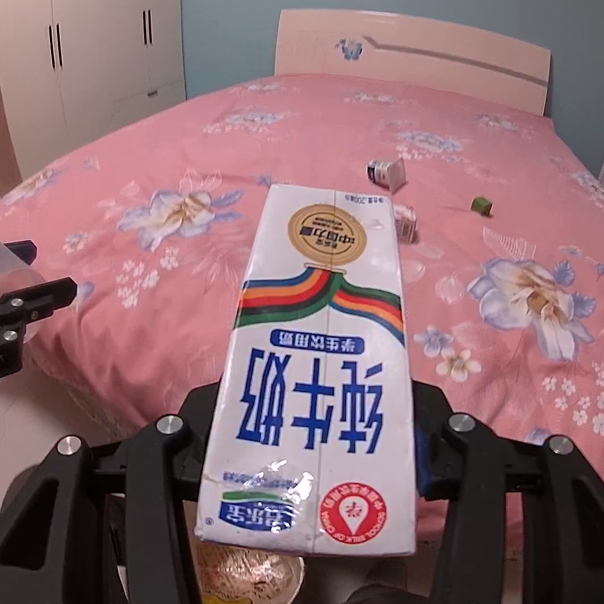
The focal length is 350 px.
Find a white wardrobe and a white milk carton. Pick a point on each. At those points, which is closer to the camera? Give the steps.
White wardrobe: at (92, 30), depth ≈ 144.1 cm
White milk carton: at (310, 466), depth ≈ 6.8 cm
Depths: 6.8 < 144.1
Closer to the camera: white milk carton
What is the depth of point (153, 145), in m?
0.91
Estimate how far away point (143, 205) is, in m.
0.62
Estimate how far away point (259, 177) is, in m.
0.69
